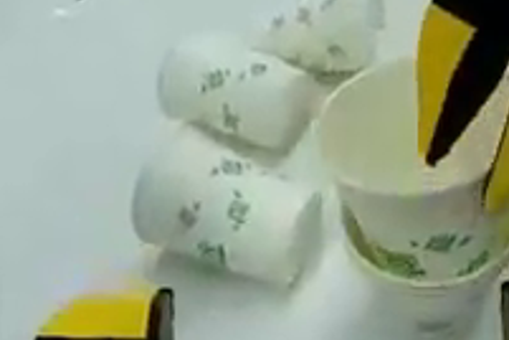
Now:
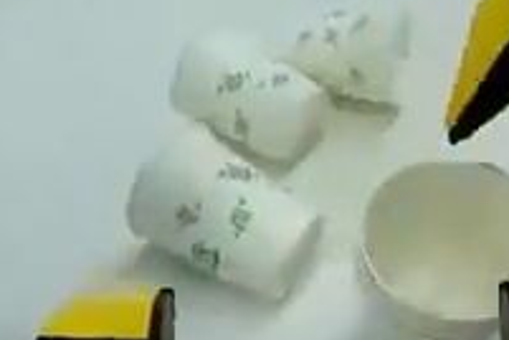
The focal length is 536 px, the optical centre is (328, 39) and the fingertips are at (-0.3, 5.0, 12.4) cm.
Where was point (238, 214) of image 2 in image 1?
[235, 207]
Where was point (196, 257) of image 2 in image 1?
[203, 255]
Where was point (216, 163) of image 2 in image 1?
[209, 161]
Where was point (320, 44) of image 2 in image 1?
[294, 26]
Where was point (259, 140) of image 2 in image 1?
[250, 130]
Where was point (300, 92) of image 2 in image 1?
[280, 78]
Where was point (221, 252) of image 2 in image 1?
[225, 247]
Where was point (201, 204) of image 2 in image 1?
[199, 203]
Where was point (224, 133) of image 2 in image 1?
[216, 129]
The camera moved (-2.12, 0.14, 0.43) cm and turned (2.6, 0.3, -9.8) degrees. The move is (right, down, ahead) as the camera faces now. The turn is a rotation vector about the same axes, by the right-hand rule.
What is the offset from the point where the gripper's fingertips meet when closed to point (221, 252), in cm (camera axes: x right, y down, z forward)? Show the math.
Match in image 1: (225, 247)
Lens distortion: too large to triangulate
Estimated depth ≈ 23.7 cm
Right of the camera ≈ -5.1 cm
Down from the camera ≈ 10.1 cm
Offset = (right, down, depth) - fingertips = (-5.1, 10.1, 23.7) - (-0.3, 5.0, 12.4) = (-4.8, 5.1, 11.3) cm
Between the fingers? no
